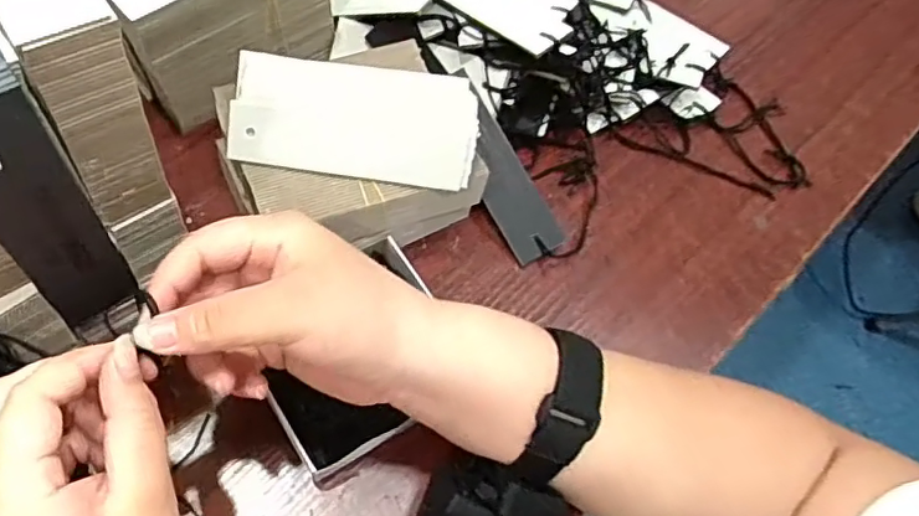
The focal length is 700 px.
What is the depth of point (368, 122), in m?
0.376
